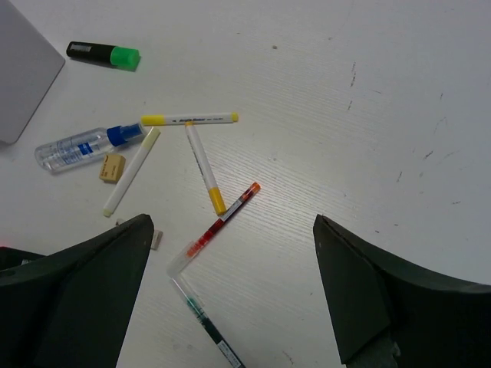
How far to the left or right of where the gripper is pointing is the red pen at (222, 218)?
Something like 2.0 centimetres left.
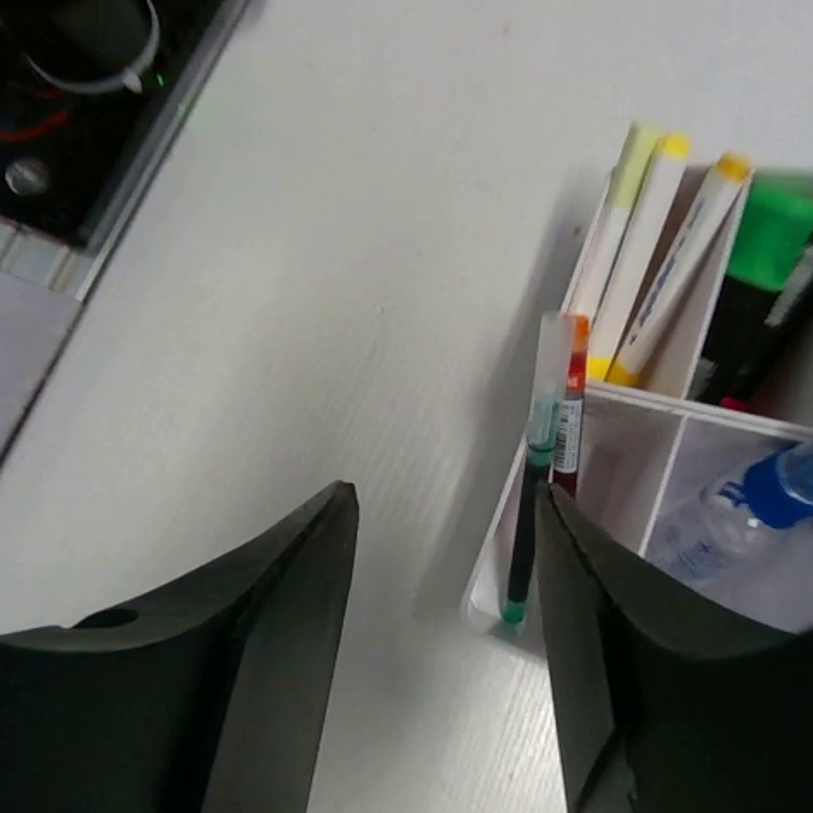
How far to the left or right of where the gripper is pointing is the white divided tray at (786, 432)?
Something like 10.3 centimetres right.
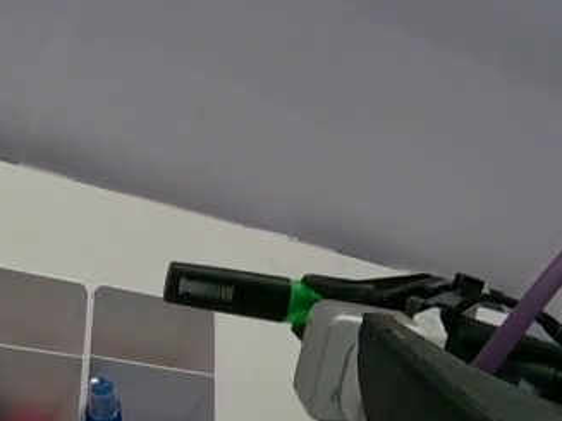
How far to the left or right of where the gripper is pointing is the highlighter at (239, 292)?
Something like 3.2 centimetres right.
